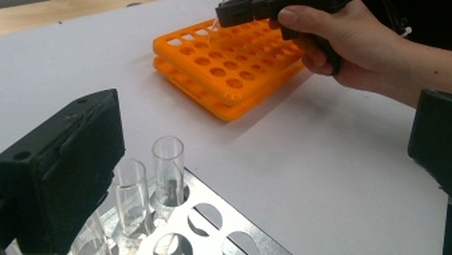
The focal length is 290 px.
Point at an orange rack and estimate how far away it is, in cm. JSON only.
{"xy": [227, 63], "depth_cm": 32.4}
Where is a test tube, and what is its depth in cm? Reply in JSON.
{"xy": [166, 150], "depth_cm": 14.4}
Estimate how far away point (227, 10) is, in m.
0.314
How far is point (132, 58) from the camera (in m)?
0.368
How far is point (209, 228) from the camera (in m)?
0.151
